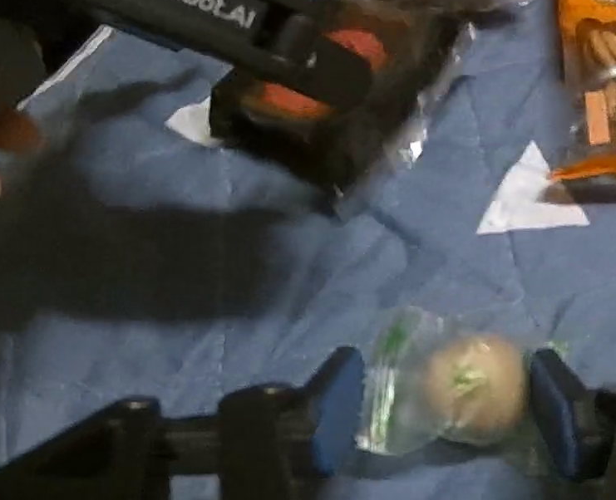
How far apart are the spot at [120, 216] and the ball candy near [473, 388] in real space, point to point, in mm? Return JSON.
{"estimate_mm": 181}

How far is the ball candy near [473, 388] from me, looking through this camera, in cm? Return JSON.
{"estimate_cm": 12.9}

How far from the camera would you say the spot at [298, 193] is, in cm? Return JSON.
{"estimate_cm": 23.6}

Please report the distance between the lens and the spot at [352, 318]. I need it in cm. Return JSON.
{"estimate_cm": 20.2}

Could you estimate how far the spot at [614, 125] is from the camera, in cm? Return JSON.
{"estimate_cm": 18.0}

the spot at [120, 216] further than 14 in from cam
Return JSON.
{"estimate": false}

